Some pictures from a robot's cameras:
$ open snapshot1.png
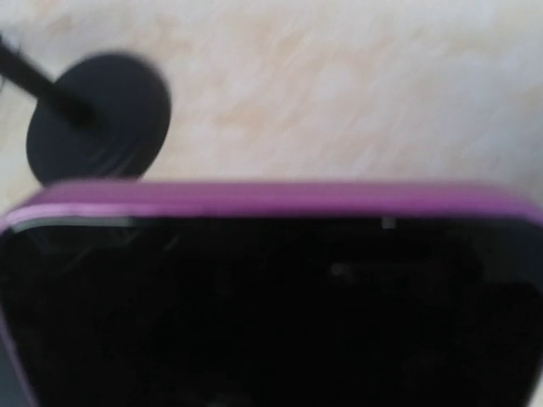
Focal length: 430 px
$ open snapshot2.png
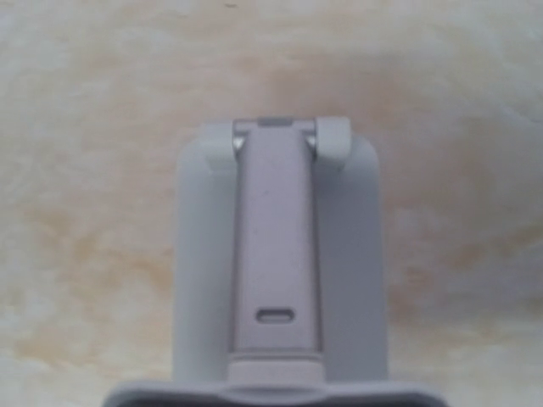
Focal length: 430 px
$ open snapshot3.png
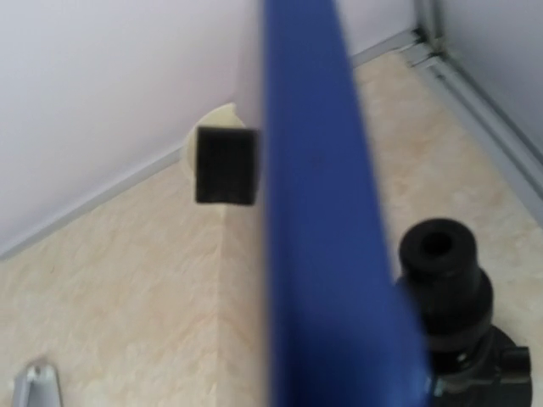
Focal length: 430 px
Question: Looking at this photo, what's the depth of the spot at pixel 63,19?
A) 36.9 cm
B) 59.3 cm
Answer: A)

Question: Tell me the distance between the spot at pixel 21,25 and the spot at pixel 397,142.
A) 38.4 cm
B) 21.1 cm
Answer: A)

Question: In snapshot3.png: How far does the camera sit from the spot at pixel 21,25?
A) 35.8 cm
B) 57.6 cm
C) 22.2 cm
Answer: A)

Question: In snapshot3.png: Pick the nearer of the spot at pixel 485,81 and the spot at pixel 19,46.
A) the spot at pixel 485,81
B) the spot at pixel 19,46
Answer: B)

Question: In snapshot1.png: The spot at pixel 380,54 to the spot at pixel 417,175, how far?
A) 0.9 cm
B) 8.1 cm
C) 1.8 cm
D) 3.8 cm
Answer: B)

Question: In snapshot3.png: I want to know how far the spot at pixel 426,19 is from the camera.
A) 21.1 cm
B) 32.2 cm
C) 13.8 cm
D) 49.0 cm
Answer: D)

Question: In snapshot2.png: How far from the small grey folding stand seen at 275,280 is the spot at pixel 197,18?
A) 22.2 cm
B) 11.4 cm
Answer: A)

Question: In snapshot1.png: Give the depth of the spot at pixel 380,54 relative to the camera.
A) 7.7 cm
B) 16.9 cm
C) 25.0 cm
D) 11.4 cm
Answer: C)

